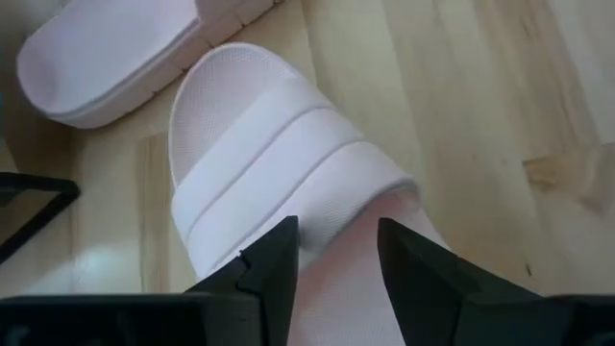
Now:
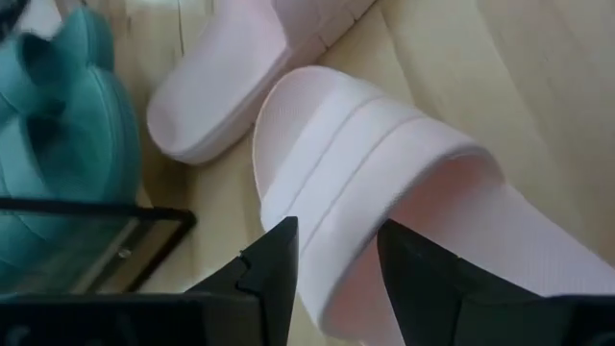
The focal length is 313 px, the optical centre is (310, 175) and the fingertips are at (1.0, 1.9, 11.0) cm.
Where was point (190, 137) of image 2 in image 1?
[75, 99]
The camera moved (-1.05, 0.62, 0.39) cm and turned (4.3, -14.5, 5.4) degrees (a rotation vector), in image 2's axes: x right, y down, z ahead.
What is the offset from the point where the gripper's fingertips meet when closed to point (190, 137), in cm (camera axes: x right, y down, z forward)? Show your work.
Match in image 1: (75, 99)
Lens distortion: small, but the shift is too small to rely on once the turn is undone
Estimated depth ≈ 21.9 cm
Right of the camera = (x − centre x) × depth / focal length = (190 − 310) × 21.9 / 313 = -8.4 cm
Down from the camera = (y − centre y) × depth / focal length = (137 − 175) × 21.9 / 313 = -2.7 cm
From the fingertips = (right, down, depth) − fingertips = (-8.4, -2.7, 21.9) − (1.0, 1.9, 11.0) = (-9.4, -4.6, 10.9) cm
Is that point where the fingertips would close? no
